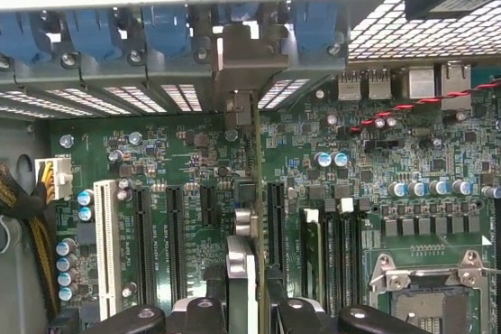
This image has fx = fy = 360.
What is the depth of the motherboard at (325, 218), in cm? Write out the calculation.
Real span ≈ 27.4 cm
Edges: (57, 212), (496, 223)
Apparent span = √((496 − 57)² + (223 − 212)²) = 439 px
Distance = focal length × real span / apparent span = 360 × 27.4 / 439 = 22.5 cm
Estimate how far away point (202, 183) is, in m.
0.218
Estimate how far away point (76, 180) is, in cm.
21.6
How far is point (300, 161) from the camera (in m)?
0.219
